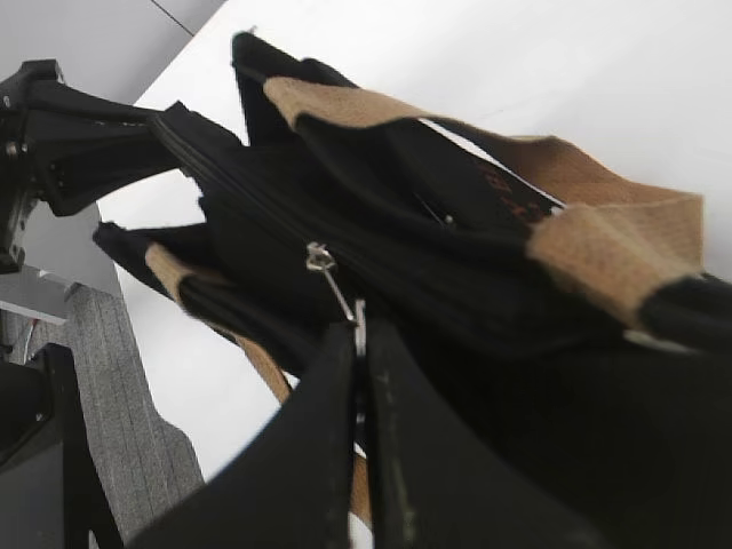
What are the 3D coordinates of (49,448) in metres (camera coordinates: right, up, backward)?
(-0.259, -0.159, -0.460)

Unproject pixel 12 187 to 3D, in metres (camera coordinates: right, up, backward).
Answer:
(-0.167, 0.031, -0.264)

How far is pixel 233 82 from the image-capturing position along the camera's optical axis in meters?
0.564

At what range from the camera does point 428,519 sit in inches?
2.30

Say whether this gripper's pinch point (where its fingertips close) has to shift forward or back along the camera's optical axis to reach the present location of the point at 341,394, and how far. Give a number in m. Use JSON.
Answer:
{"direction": "back", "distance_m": 0.032}

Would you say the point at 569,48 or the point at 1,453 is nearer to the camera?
the point at 569,48

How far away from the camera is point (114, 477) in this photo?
1501mm

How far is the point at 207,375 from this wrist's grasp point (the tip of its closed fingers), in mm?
338

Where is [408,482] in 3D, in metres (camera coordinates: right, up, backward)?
(0.005, -0.027, -0.067)

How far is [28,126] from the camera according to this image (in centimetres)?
26.3

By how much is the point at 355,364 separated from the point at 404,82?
357 millimetres

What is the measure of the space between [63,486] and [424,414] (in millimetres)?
461

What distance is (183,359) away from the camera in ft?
1.484

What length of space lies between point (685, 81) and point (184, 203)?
1.379 ft

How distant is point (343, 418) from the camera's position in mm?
83

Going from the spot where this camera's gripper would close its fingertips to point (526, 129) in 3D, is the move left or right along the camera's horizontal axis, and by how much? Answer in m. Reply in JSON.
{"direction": "right", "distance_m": 0.098}

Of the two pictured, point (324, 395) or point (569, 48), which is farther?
point (569, 48)

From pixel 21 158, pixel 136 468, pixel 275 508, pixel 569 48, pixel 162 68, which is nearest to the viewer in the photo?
pixel 275 508

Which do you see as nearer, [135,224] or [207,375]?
[207,375]

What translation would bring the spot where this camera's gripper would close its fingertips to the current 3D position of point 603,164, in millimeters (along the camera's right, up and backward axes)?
(130, 74, -188)

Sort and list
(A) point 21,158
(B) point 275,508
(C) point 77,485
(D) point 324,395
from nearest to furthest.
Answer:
(B) point 275,508
(D) point 324,395
(A) point 21,158
(C) point 77,485

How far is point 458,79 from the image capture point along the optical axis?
1.295 feet

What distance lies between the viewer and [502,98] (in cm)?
36.6

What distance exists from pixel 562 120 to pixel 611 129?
0.030 meters

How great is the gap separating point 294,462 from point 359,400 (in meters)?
0.040

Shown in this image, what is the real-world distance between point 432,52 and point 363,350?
14.15 inches

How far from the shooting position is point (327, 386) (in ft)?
0.300
